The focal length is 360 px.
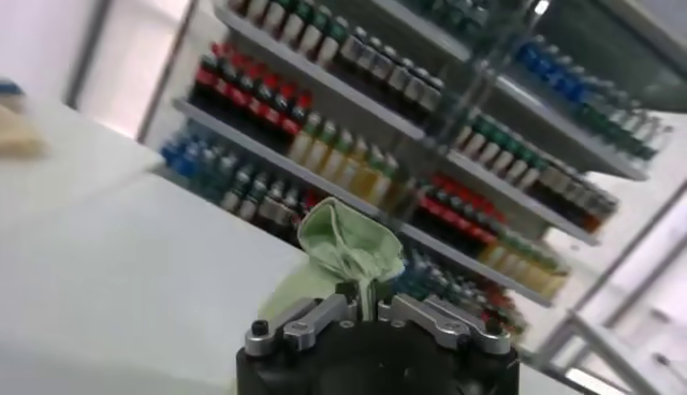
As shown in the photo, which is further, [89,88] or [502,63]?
[89,88]

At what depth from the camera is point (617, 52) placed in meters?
1.52

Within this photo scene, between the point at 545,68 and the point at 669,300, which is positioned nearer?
the point at 545,68

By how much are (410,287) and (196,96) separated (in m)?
1.20

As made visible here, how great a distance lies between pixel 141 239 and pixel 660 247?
299.1 cm

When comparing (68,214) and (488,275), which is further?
(488,275)

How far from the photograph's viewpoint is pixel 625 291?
2.40 m

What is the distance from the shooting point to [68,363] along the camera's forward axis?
10.85 inches

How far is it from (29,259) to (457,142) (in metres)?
1.40

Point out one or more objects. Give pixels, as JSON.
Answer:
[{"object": "pinched cloth", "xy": [349, 252]}]

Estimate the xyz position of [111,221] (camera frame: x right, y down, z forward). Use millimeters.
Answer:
(-288, 23, 435)

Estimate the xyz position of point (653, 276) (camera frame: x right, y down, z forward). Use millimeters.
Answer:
(2076, 490, 2353)

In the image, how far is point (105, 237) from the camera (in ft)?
1.33

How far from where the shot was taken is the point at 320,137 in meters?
1.41

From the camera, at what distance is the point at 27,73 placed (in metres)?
1.85

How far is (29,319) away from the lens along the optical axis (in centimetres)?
28.7

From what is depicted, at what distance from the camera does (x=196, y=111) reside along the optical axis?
132.4 cm

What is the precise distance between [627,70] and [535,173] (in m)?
0.65
